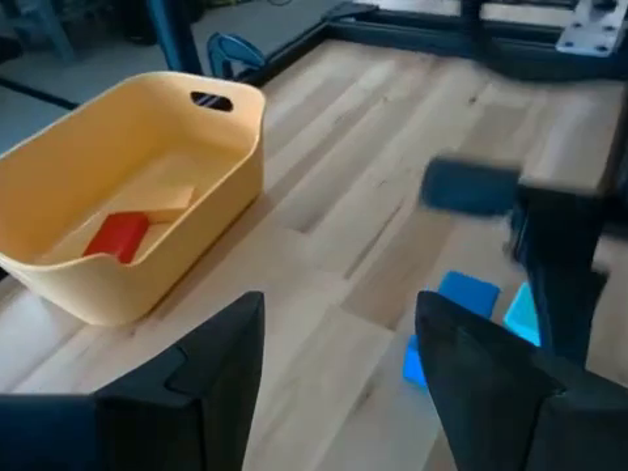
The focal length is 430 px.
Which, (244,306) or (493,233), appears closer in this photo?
(244,306)

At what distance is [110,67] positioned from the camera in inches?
114.94

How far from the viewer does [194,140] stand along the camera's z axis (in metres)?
0.390

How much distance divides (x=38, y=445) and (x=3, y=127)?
10.250 ft

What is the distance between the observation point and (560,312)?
15.2 cm

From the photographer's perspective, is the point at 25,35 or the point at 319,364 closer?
the point at 319,364

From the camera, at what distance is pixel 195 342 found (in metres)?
0.075

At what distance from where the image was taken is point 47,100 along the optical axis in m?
2.675

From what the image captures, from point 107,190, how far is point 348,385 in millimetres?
267

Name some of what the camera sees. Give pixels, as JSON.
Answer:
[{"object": "blue block", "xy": [465, 295]}]

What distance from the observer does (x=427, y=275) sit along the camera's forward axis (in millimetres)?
283

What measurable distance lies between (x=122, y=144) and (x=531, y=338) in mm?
342

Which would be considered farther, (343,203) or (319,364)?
(343,203)

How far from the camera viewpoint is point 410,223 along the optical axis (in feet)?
1.045

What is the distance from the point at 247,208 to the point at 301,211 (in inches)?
1.77

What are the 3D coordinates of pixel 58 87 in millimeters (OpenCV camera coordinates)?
(-1704, -989, 2778)

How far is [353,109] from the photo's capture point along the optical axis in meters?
0.446

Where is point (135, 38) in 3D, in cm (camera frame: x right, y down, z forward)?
(-136.0, -149.9, 319.6)
